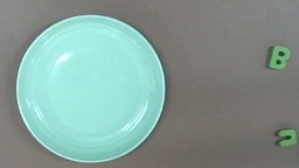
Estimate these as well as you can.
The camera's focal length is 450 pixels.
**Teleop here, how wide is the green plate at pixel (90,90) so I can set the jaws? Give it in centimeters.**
20.1 centimeters

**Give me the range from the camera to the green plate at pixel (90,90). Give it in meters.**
0.631 meters

